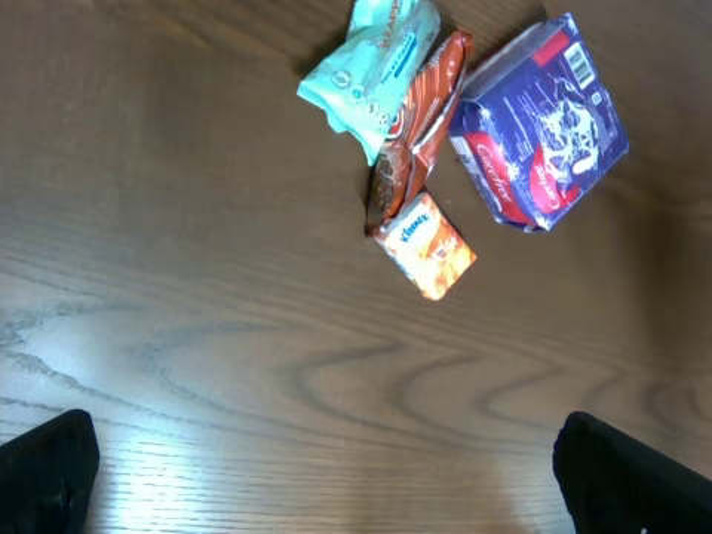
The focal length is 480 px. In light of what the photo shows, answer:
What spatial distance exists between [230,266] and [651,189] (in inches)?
17.58

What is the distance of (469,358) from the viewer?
1.479 feet

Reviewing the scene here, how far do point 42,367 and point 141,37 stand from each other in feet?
0.744

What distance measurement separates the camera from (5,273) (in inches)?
11.35

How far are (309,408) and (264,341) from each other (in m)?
0.070

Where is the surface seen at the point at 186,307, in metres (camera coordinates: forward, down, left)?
(0.338, 0.029, 0.122)

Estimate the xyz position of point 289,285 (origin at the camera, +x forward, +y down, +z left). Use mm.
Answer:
(369, 14, 51)

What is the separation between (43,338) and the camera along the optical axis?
0.992ft

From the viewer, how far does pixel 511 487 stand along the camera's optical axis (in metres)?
0.495

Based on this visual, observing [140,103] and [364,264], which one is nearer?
[140,103]

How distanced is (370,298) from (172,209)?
17.0 centimetres

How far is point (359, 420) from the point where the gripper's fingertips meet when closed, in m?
0.331

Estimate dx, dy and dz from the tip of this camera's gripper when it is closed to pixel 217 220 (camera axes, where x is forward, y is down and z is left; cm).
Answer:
(24.5, -6.7, 9.2)

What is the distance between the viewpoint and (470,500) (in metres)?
0.475

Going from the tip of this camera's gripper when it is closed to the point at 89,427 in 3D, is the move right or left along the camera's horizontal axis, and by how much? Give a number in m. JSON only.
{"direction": "left", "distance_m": 0.046}

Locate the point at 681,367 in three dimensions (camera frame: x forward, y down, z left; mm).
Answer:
(585, 117, -380)

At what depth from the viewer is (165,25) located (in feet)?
1.015

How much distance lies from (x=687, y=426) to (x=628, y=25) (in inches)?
18.29

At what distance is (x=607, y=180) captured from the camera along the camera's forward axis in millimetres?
496

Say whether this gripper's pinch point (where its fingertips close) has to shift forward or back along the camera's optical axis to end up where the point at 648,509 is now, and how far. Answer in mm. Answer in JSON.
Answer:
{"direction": "back", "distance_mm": 24}

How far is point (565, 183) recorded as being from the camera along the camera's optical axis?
395mm

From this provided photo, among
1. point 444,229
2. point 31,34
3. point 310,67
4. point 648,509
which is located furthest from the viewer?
point 444,229

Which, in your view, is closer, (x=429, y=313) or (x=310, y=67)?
(x=310, y=67)

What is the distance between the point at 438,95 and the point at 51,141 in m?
0.268

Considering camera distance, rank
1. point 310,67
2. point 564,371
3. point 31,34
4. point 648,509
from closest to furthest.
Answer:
1. point 648,509
2. point 31,34
3. point 310,67
4. point 564,371

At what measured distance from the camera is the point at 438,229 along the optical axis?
0.381 m

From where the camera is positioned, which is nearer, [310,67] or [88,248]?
[88,248]
